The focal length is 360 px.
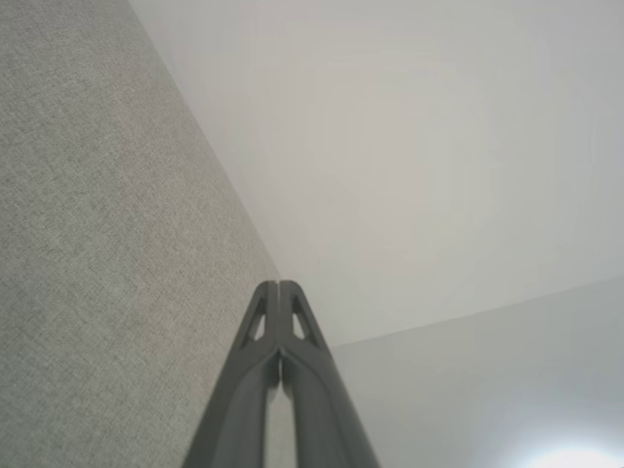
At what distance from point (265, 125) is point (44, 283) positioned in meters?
0.504

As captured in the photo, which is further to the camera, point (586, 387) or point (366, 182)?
point (586, 387)

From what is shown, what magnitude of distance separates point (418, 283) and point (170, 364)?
64.6cm

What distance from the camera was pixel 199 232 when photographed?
30.9 cm

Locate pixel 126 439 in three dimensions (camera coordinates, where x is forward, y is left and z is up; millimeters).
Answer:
(173, 96, -106)

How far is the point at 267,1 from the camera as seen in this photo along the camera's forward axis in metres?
0.535

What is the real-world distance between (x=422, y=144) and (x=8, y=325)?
616 millimetres

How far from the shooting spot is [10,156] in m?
0.165

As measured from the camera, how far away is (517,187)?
662 millimetres

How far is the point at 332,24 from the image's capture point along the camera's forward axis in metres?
0.550

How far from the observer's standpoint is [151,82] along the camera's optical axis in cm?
33.3

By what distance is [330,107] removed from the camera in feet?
1.992

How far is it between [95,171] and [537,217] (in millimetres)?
729

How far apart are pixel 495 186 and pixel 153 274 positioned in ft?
2.028

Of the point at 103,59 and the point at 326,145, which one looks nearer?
the point at 103,59

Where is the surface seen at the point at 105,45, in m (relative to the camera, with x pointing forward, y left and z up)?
(0.280, 0.163, 0.150)

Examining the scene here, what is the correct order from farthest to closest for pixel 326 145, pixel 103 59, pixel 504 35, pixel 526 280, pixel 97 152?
pixel 526 280, pixel 326 145, pixel 504 35, pixel 103 59, pixel 97 152

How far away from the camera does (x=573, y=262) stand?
75.2 centimetres

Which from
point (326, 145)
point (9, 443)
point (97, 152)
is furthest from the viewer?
point (326, 145)

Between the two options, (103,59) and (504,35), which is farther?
(504,35)

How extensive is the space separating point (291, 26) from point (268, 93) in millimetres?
100

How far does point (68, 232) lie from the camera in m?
0.182

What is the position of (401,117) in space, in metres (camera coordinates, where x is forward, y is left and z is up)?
(0.614, -0.147, 0.190)
